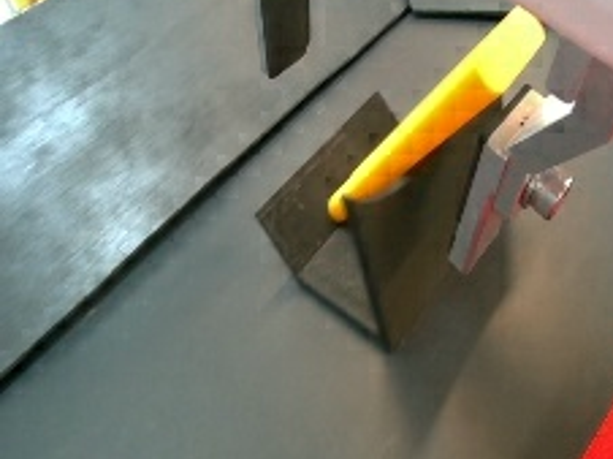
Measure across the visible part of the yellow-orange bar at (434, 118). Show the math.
Physical size ≈ 1.9 cm
Opposite edges: (419, 103), (450, 134)
Size in the image = √((450 - 419)² + (134 - 103)²) = 44 px
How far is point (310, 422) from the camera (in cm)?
20.9
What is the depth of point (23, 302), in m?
0.314
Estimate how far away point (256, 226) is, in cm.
32.9
